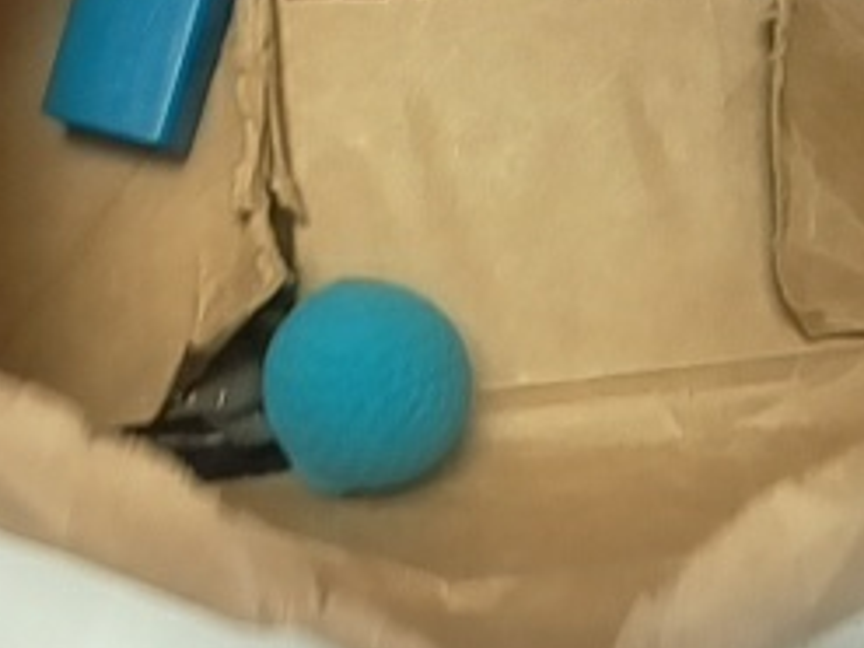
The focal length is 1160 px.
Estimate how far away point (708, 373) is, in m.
0.25
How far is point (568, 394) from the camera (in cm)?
24.9
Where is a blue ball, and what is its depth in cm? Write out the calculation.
Position in the image: (369, 376)
Edges: (367, 281), (367, 492)
Span in pixels = 492 - 281 = 211 px
Actual span ≈ 4.1 cm
Depth = focal length · actual span / span in pixels = 1160 · 4.1 / 211 = 22.5 cm
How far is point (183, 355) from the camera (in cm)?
24.7
